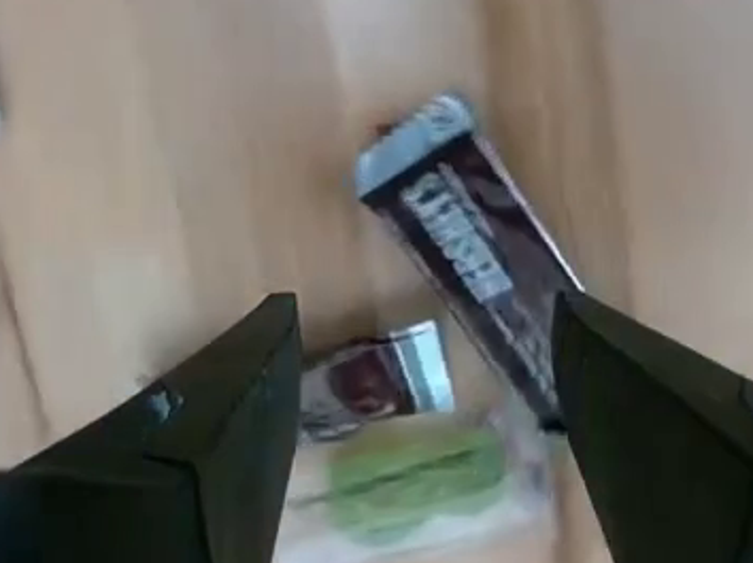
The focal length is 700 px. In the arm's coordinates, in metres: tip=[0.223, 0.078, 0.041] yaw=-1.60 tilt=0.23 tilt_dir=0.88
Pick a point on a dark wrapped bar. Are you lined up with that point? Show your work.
Dark wrapped bar: at (471, 247)
Spot straight below the gripper: (463, 257)
Gap right in the image ≈ 0.002 m
Gap up in the image ≈ 0.002 m
Image right, in the arm's axes = (cos(yaw), sin(yaw)) = (cos(-1.60), sin(-1.60)) = (-0.029, -1.000)
Image up, in the arm's axes = (-sin(yaw), cos(yaw)) = (1.000, -0.029)
Move = gap right * image right + gap up * image up = 0.002 * (-0.029, -1.000) + 0.002 * (1.000, -0.029) = (0.002, -0.002) m
Target = tip + move = (0.223, 0.078) + (0.002, -0.002) = (0.225, 0.076) m
Distance to move = sqrt(0.002^2 + (-0.002)^2) = 0.003 m
Lined up (within 0.02 m)? 0.003 < 0.02, so yes
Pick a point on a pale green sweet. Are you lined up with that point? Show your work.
Pale green sweet: at (413, 476)
Spot straight below the gripper: (463, 257)
Gap right in the image ≈ -0.010 m
Gap up in the image ≈ -0.056 m
Image right, in the arm's axes = (cos(yaw), sin(yaw)) = (cos(-1.60), sin(-1.60)) = (-0.029, -1.000)
Image up, in the arm's axes = (-sin(yaw), cos(yaw)) = (1.000, -0.029)
Move = gap right * image right + gap up * image up = -0.010 * (-0.029, -1.000) + (-0.056) * (1.000, -0.029) = (-0.056, 0.012) m
Target = tip + move = (0.223, 0.078) + (-0.056, 0.012) = (0.167, 0.090) m
Distance to move = sqrt((-0.056)^2 + 0.012^2) = 0.057 m
Lined up (within 0.02 m)? 0.057 >= 0.02, so no
